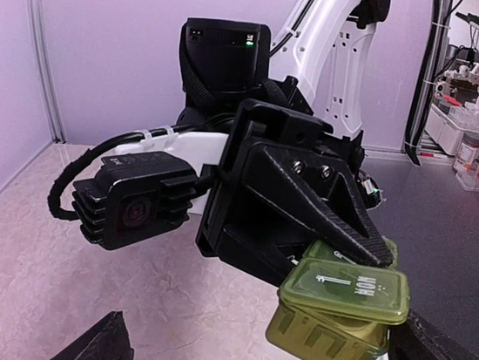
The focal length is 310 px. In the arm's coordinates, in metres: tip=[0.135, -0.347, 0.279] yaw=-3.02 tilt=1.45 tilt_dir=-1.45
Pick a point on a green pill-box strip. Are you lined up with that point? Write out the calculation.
Green pill-box strip: pixel (345, 303)
Going straight down, the gripper lands at: (258, 329)
Offset right in the image ≈ 0.026 m
Offset up in the image ≈ -0.001 m
Image right, in the arm's axes = (cos(yaw), sin(yaw)) = (cos(-3.02), sin(-3.02)) = (-0.993, -0.121)
Image up, in the arm's axes = (-sin(yaw), cos(yaw)) = (0.121, -0.993)
Move = offset right × image right + offset up × image up = 0.026 × (-0.993, -0.121) + (-0.001) × (0.121, -0.993) = (-0.026, -0.002) m
New position = tip + move = (0.135, -0.347) + (-0.026, -0.002) = (0.109, -0.349) m
Distance to move = √((-0.026)² + (-0.002)²) = 0.026 m
Lined up (within 0.02 m)? 0.026 ≥ 0.02, so no
